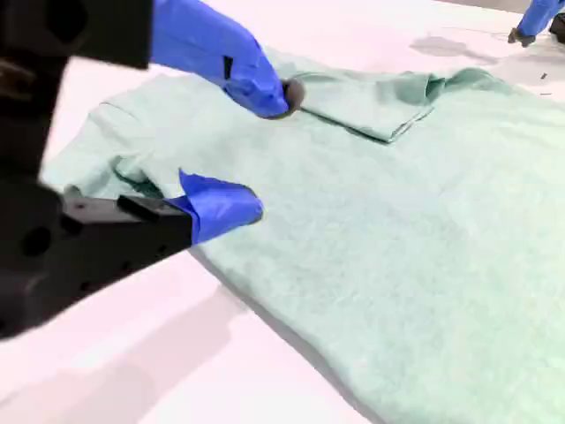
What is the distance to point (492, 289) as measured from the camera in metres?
0.182

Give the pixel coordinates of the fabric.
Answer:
(397, 222)

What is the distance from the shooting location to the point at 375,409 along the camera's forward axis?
0.472ft
